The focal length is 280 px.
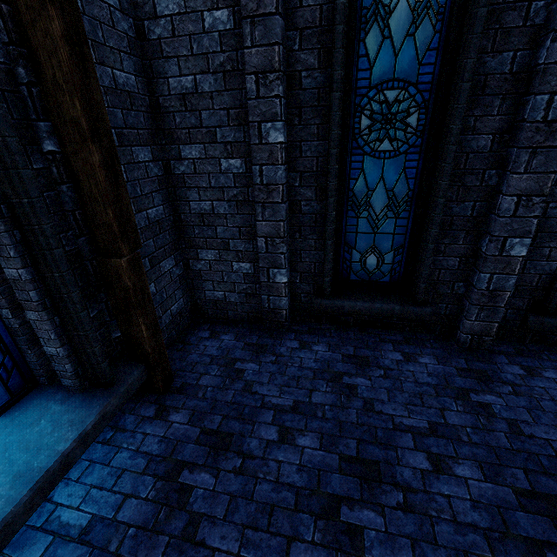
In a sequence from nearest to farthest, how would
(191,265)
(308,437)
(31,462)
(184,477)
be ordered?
(31,462) < (184,477) < (308,437) < (191,265)

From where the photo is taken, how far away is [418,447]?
283 cm

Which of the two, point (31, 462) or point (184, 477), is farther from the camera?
point (184, 477)

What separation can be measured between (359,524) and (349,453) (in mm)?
575

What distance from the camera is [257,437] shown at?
299cm

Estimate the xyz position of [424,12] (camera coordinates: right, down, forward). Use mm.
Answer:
(1586, -2892, 3029)

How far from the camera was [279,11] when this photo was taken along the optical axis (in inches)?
115

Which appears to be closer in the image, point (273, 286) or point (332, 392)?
point (332, 392)

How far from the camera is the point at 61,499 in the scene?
2.53m

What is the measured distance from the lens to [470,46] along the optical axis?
2.82 m

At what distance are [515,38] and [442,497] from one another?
14.6ft

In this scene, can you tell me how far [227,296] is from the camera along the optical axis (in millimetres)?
4727

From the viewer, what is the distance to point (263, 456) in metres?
2.81

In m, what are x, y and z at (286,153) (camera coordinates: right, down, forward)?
(0.11, -1.65, 3.67)

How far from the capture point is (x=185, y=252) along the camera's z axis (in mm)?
4523

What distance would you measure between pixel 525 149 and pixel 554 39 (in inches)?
36.2

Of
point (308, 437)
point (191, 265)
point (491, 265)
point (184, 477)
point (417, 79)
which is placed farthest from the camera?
point (191, 265)

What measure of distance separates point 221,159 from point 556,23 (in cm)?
360

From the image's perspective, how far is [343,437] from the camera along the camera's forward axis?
2957mm

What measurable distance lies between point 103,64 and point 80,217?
162cm

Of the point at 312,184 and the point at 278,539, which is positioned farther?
the point at 312,184

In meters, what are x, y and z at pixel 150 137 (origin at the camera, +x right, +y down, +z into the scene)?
(-1.66, -1.82, 3.60)

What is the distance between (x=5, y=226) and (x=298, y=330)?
3712mm
